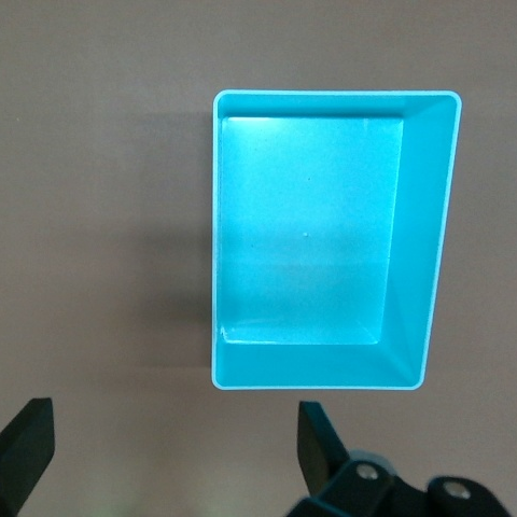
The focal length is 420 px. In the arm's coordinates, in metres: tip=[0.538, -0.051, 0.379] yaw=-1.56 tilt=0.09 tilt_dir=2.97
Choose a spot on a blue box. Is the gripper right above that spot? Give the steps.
Blue box: at (332, 180)
Where the gripper would land: (200, 247)
Error right in the image ≈ 0.163 m
Error up in the image ≈ 0.083 m
Image right, in the arm's axes = (cos(yaw), sin(yaw)) = (cos(-1.56), sin(-1.56)) = (0.011, -1.000)
Image up, in the arm's axes = (-sin(yaw), cos(yaw)) = (1.000, 0.011)
Move = error right × image right + error up × image up = 0.163 × (0.011, -1.000) + 0.083 × (1.000, 0.011) = (0.085, -0.162) m
Target = tip + move = (0.538, -0.051) + (0.085, -0.162) = (0.623, -0.213) m
Length of the move = √(0.085² + (-0.162)²) = 0.183 m
Lined up (within 0.02 m)? 0.183 ≥ 0.02, so no
